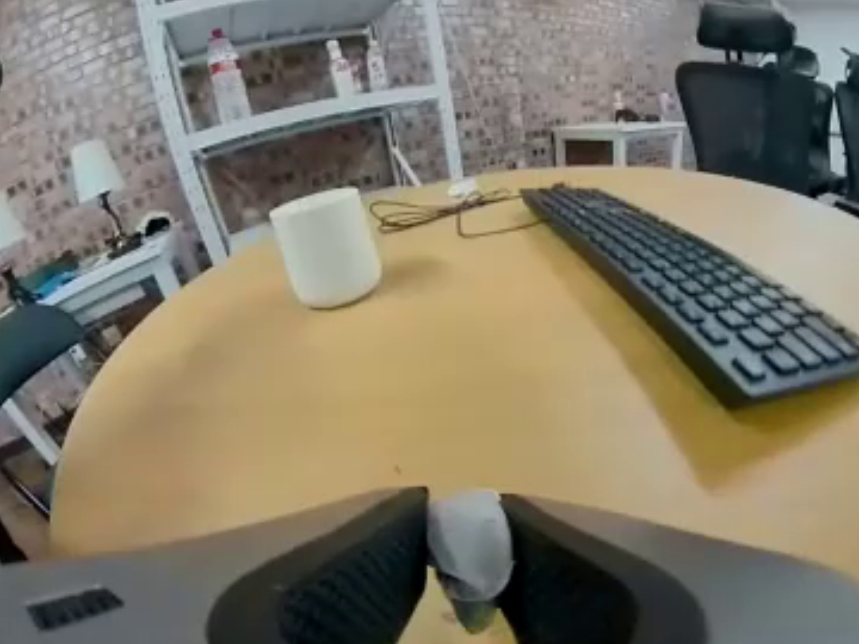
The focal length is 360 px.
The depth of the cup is 28.3 centimeters.
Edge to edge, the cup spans 8.1 centimeters.
